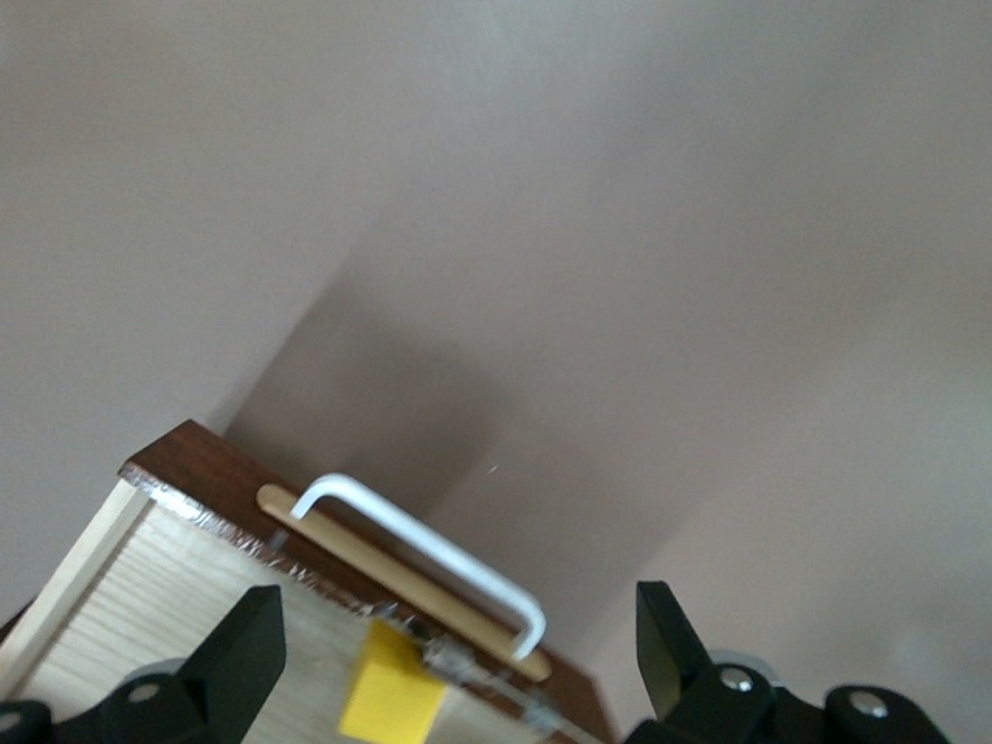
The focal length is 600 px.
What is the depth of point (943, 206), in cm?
45.7
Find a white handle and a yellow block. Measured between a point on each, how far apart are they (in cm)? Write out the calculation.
White handle: at (346, 489), depth: about 33.0 cm
Yellow block: at (394, 698), depth: about 32.5 cm
Offset across the image: about 11.7 cm
Depth offset = 33.0 - 32.5 = 0.5 cm
Straight-line distance = sqrt(offset across the image^2 + depth offset^2) = sqrt(11.7^2 + 0.5^2) = 11.7 cm
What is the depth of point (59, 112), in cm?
40.3
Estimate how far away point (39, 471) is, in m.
0.466
